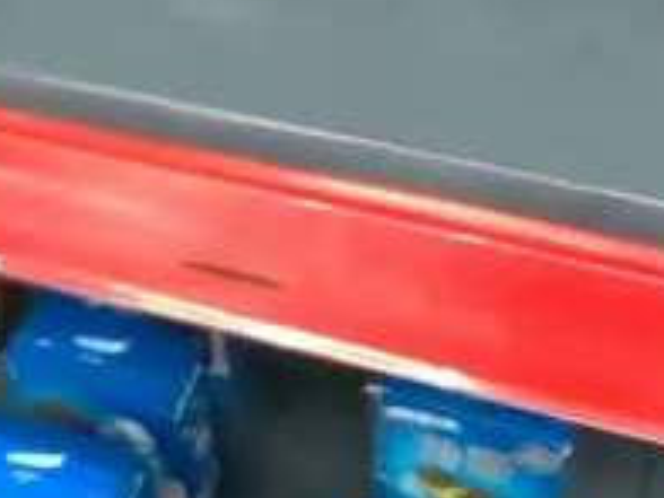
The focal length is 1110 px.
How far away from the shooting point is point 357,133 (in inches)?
9.66

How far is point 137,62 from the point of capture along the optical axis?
0.869ft

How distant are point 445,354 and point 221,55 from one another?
3.45 inches

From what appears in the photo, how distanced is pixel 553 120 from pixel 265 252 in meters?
0.07

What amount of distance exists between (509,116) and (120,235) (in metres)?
0.10

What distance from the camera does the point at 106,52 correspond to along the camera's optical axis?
10.52 inches

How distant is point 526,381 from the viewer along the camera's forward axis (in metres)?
0.25

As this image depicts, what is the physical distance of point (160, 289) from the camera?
271mm

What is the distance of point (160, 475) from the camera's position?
1.945 feet

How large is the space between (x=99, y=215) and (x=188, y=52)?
44 millimetres

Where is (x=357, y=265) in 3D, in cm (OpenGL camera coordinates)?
(0.5, -0.4, -25.1)

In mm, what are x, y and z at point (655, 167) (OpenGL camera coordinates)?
(67, 17, -237)

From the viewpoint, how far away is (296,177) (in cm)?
24.7

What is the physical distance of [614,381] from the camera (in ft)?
0.80

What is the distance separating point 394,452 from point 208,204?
13.62 inches

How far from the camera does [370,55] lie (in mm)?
264

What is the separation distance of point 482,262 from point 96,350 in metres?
0.37

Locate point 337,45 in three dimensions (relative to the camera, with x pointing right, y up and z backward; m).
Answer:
(0.001, 0.048, -0.267)
